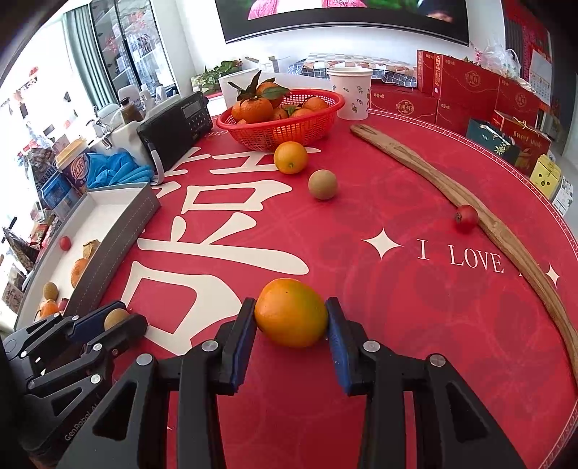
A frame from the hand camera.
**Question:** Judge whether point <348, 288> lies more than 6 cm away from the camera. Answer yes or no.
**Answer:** Yes.

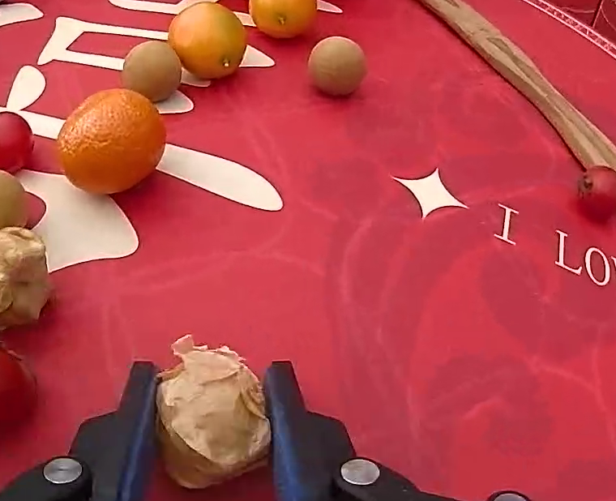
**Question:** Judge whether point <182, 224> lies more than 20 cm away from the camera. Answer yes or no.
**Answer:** No.

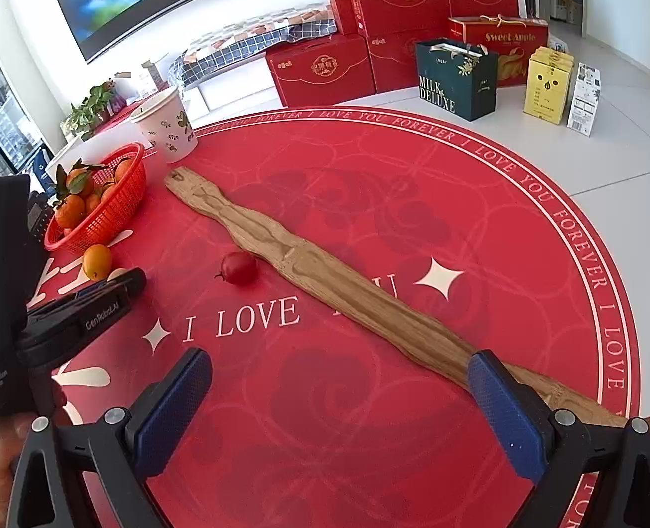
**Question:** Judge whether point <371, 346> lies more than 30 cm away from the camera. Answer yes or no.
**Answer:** No.

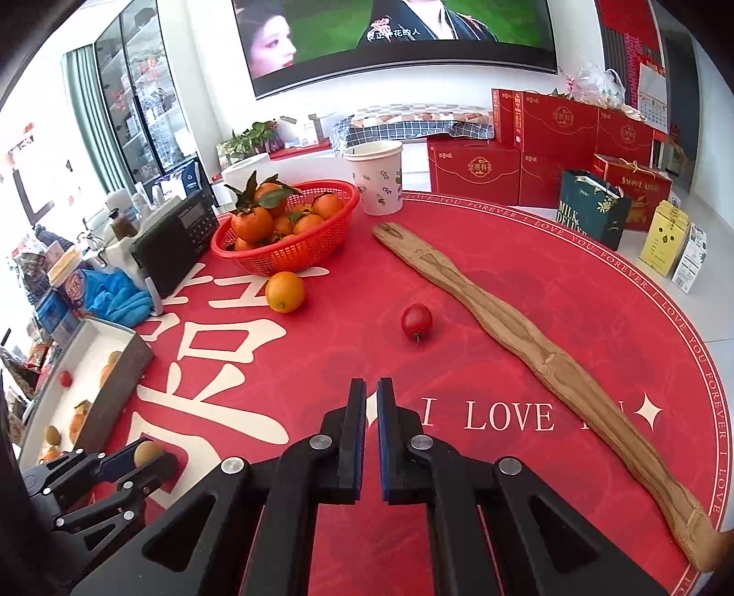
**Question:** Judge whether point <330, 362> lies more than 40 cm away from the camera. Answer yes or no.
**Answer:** No.

